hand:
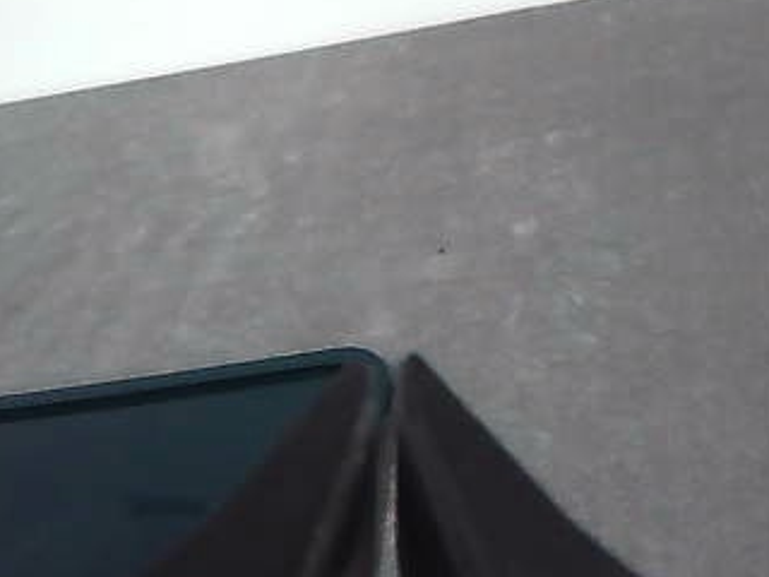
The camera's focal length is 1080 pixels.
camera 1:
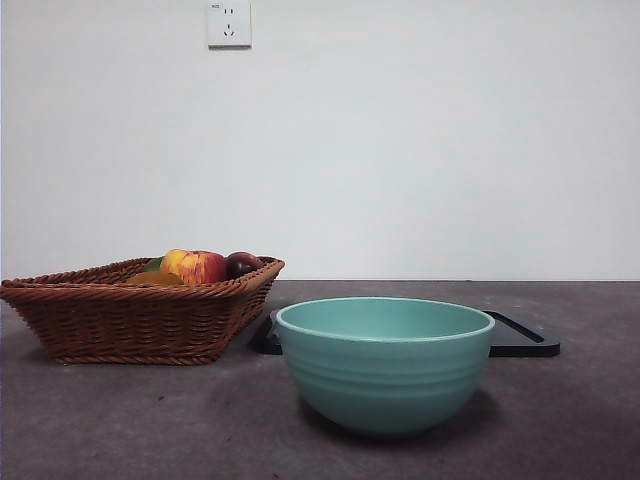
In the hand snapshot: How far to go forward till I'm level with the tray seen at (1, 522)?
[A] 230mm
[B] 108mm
A
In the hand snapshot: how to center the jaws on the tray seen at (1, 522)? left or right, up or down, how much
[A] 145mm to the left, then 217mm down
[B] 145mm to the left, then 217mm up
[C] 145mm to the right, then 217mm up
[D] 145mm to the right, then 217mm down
A
